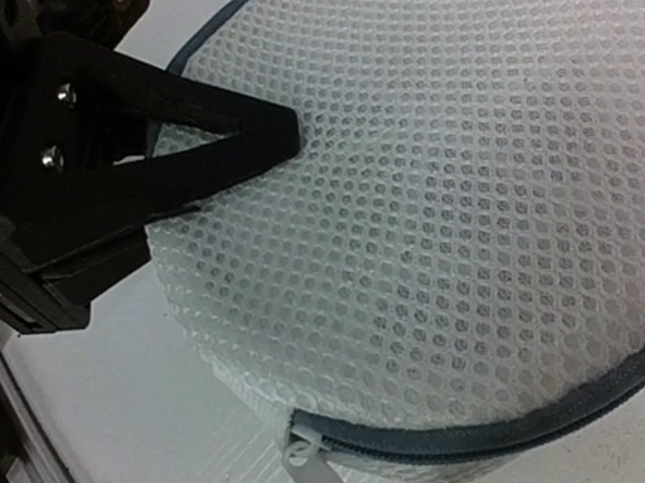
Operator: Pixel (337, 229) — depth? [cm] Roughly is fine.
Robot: 12 cm
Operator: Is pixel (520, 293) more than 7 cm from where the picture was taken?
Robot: yes
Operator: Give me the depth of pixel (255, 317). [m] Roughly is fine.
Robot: 0.11 m
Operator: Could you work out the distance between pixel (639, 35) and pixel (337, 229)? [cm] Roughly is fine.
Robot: 9 cm
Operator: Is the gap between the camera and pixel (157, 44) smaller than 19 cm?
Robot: no
